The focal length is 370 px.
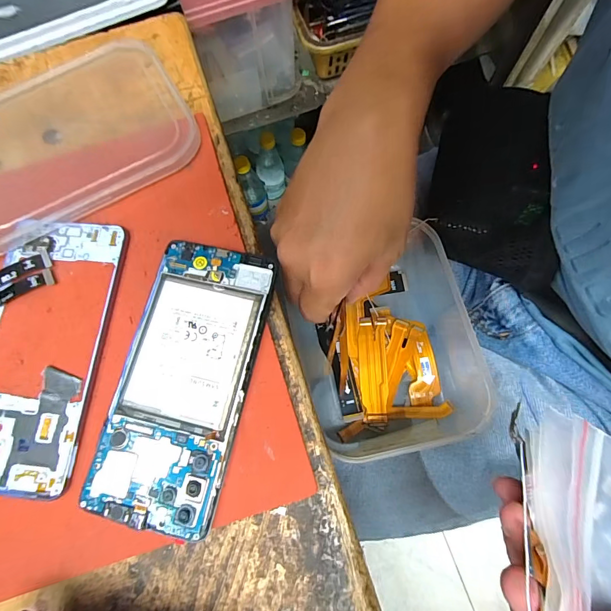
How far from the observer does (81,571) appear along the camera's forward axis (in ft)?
0.61

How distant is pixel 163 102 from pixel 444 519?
39.8cm

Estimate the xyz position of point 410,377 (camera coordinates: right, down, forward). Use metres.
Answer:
(0.091, 0.062, 0.317)

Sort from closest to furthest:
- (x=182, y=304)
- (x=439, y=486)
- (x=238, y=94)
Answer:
(x=182, y=304)
(x=439, y=486)
(x=238, y=94)

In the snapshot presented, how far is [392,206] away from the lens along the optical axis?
201mm

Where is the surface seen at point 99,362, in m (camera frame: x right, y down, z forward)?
(-0.120, 0.033, 0.213)

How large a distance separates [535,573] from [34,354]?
26.9 centimetres

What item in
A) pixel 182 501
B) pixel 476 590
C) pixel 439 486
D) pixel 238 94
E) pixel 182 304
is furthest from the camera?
pixel 476 590

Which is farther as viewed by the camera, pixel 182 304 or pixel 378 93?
pixel 182 304

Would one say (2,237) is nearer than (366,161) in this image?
No

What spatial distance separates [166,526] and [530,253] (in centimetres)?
31.6

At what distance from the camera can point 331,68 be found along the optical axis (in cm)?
46.9

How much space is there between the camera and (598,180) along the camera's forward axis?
230 millimetres

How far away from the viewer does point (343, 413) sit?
30.8cm

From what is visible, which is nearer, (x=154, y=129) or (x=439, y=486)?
(x=154, y=129)

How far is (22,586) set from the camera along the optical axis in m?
0.19

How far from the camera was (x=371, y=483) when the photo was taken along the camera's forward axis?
0.960 feet

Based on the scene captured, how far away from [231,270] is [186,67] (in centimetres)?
17.3

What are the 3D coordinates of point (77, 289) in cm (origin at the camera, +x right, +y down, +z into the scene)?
(-14.1, -1.0, 22.6)

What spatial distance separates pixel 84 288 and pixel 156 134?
0.383 feet

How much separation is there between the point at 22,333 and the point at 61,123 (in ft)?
0.50

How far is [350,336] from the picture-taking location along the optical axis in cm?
32.9

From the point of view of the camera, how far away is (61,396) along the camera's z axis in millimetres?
208
